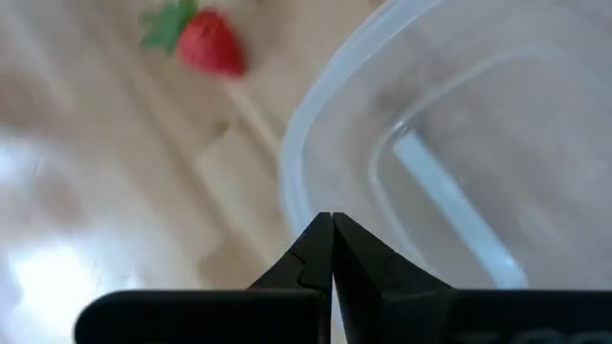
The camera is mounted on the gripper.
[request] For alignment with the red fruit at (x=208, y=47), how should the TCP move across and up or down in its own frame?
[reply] Move the gripper 5.9 centimeters to the left and 6.3 centimeters up.
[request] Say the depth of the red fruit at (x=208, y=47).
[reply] About 15.1 centimeters from the camera.
